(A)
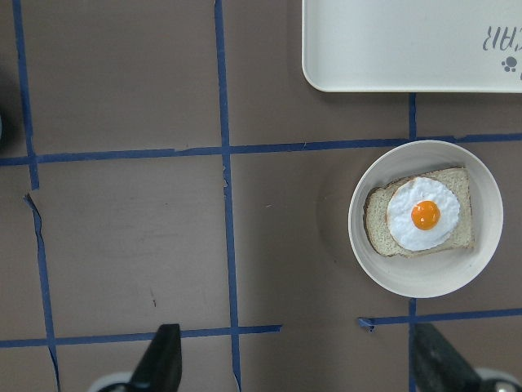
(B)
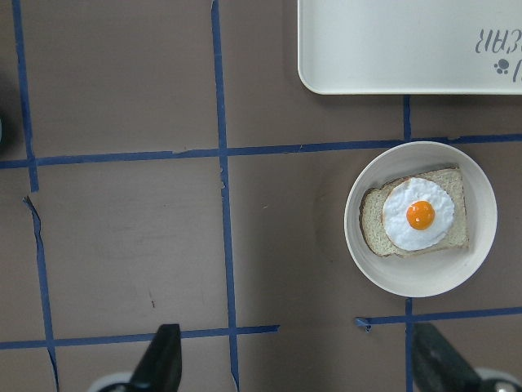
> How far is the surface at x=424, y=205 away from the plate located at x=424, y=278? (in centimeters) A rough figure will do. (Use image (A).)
10
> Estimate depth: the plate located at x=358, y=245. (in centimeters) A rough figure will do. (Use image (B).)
49
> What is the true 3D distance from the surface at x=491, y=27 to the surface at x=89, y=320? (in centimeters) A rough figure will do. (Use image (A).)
64
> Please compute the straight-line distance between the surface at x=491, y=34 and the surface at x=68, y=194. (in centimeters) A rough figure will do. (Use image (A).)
57
